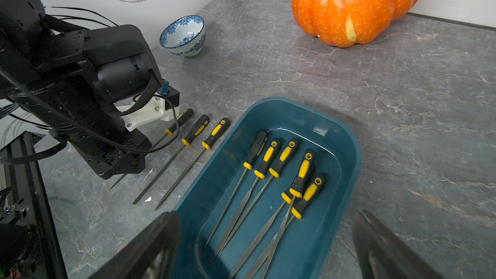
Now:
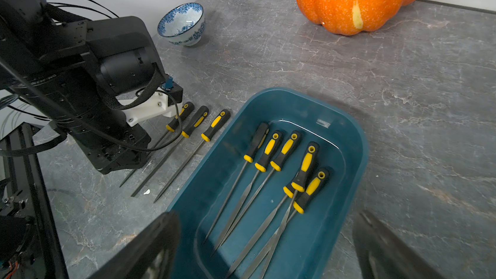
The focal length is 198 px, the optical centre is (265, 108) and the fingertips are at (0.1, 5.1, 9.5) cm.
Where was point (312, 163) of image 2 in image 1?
[309, 170]
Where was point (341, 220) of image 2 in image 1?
[336, 224]
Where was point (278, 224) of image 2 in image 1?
[276, 229]
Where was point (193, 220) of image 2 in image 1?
[193, 227]
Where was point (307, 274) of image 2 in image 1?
[305, 277]
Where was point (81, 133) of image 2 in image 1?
[81, 140]
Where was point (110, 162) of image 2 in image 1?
[110, 167]
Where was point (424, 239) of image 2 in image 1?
[416, 242]
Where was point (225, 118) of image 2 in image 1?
[225, 127]
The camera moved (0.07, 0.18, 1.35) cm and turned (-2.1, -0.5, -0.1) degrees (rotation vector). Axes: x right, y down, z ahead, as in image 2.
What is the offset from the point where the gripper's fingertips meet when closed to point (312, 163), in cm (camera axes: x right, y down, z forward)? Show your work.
Same point in image 1: (309, 170)
Lens distortion: small
Without the rotation = (309, 170) rotated by (2.1, 0.5, 0.1) degrees = (310, 162)
Shift in x = 310 - 312 = -2 px, too small to triangulate
Depth by eye ≈ 25.4 cm
Right of the camera ≈ 6.0 cm
Down from the camera ≈ 6.7 cm
From the fingertips = (right, down, depth) - fingertips = (6.0, 6.7, 25.4) - (0.1, 5.1, 9.5) = (5.9, 1.6, 15.9) cm
Between the fingers? no
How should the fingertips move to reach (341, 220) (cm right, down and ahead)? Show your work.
Same point in image 1: (336, 224)
Lens distortion: small
Without the rotation = (336, 224) rotated by (2.1, 0.5, 0.1) degrees = (336, 215)
Shift in x = 336 - 341 = -5 px, too small to triangulate
Depth by eye ≈ 18.3 cm
Right of the camera ≈ 7.0 cm
Down from the camera ≈ 9.7 cm
From the fingertips = (right, down, depth) - fingertips = (7.0, 9.7, 18.3) - (0.1, 5.1, 9.5) = (6.9, 4.6, 8.8) cm
Between the fingers? no
